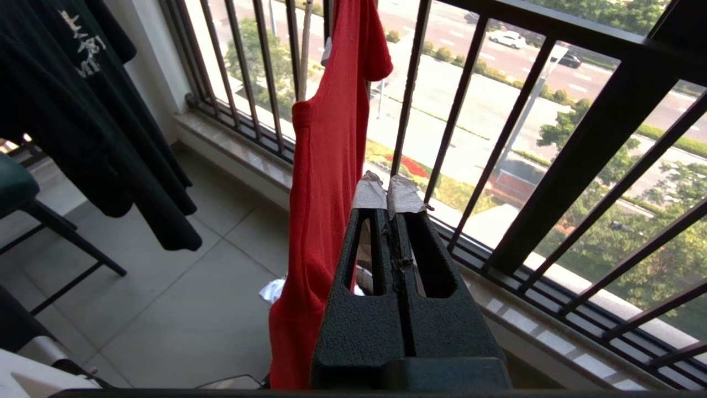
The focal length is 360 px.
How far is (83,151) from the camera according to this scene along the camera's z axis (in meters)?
0.626

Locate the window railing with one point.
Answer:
[596,128]
